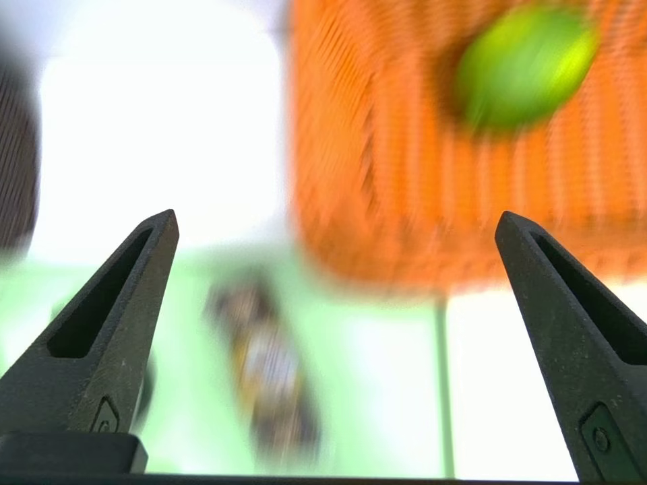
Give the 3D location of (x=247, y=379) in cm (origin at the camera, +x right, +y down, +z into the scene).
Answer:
(-4.8, 8.6, 27.2)

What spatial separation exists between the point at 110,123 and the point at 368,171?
0.218 meters

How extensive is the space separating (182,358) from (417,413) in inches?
6.57

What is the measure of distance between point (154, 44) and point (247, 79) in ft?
0.278

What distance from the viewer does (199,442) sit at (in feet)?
0.980

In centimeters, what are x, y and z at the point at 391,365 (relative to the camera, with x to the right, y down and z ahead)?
(4.5, 8.2, 29.5)

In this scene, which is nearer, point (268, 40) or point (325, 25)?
point (325, 25)

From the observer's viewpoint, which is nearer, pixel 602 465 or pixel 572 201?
pixel 602 465

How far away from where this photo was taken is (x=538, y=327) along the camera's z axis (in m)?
0.101

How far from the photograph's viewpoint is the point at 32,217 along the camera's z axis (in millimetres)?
338

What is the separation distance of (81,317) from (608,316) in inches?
4.04

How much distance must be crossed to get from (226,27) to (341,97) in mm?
125

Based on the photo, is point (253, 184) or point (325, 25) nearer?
point (325, 25)

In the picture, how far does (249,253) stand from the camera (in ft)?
1.040

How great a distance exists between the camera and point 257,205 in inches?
12.76

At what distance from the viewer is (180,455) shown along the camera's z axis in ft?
0.979

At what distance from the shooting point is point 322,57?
0.257 meters

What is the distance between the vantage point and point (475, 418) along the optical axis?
0.286m

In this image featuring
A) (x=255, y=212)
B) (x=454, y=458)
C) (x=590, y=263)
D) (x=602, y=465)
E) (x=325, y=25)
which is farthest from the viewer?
(x=255, y=212)

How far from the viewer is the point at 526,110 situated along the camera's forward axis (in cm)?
25.7

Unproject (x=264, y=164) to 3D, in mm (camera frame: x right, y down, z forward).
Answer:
(-45, -59, 330)

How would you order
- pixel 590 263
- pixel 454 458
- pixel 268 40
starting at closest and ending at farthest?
pixel 590 263
pixel 454 458
pixel 268 40

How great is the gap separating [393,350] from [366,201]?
4.00 inches
